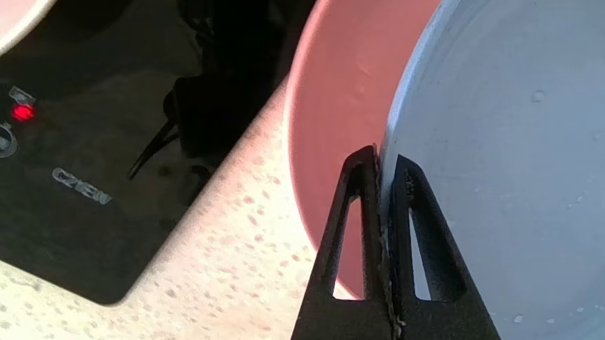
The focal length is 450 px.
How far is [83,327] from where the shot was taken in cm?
20.2

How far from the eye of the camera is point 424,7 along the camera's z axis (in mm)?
175

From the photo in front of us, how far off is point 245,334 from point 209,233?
5.7cm

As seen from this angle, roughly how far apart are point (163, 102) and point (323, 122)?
0.061 metres

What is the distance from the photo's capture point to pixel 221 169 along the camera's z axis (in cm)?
18.9

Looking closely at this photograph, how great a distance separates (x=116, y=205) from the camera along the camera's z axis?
0.184 metres

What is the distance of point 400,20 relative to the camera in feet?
0.574

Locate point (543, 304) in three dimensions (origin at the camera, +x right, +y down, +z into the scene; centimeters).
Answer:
(10.3, 5.7, 18.3)

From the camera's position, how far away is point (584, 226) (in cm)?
18.1

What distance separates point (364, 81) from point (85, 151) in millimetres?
110

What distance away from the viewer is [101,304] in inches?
7.85

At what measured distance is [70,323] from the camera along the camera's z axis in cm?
20.0

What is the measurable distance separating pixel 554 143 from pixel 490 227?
0.040 meters

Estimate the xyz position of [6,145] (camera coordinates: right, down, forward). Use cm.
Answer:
(-10.6, -0.9, 16.9)

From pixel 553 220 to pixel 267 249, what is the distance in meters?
0.123

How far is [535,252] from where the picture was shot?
17.8 cm

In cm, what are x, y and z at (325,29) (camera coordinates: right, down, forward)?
(0.9, -5.1, 16.7)
